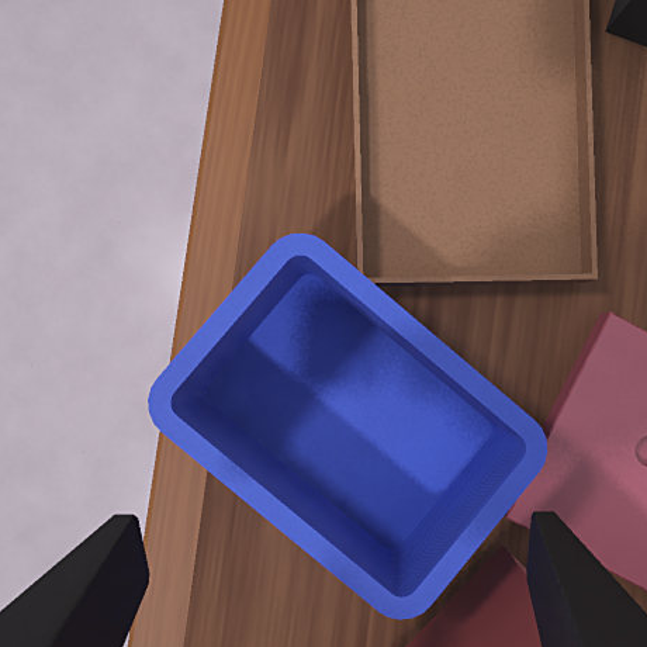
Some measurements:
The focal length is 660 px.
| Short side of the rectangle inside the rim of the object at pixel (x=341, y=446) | 0.047 m |
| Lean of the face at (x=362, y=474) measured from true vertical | 90 deg |
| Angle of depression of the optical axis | 87 deg |
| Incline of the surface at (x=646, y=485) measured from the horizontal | 0 deg |
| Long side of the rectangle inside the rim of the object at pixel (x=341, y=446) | 0.072 m |
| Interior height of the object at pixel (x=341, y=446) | 0.038 m |
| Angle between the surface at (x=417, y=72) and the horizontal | 0 deg |
